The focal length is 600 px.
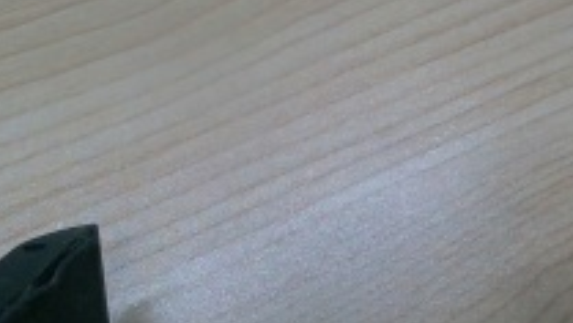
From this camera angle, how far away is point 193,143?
0.122 metres

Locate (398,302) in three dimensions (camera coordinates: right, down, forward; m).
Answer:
(0.020, 0.025, 0.102)

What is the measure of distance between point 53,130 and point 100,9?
1.37 inches

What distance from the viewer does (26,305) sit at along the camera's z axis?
0.219 feet

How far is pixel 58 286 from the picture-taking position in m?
0.074

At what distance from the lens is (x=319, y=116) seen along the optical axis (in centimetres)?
12.5

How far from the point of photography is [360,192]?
115 millimetres

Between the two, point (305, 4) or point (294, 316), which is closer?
point (294, 316)

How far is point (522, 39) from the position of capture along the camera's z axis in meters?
0.137

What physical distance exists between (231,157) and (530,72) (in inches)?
2.66

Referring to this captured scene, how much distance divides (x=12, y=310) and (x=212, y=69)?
0.078 m

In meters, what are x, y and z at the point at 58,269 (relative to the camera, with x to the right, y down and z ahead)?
(-0.029, 0.014, 0.075)

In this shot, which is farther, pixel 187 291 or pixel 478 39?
pixel 478 39

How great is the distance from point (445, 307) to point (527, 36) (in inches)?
2.74

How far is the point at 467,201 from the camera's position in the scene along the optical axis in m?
0.113

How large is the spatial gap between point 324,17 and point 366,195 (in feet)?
0.157

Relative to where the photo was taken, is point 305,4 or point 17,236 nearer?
point 17,236

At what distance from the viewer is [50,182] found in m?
0.117

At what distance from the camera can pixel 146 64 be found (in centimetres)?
13.4

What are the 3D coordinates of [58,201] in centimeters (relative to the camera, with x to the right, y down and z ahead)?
(-4.4, 0.8, 11.5)

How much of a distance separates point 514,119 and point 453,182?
2.1 centimetres
